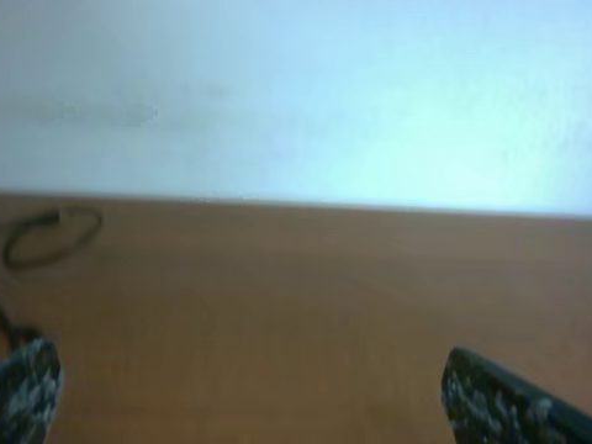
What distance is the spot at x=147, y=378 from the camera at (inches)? 12.7
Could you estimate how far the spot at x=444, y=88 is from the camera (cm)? 59.7
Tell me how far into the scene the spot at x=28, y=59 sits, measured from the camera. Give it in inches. 20.5
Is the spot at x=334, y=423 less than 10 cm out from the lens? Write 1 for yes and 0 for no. 0
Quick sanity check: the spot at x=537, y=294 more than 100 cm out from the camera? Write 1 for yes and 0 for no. 0
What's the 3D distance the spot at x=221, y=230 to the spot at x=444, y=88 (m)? 0.380
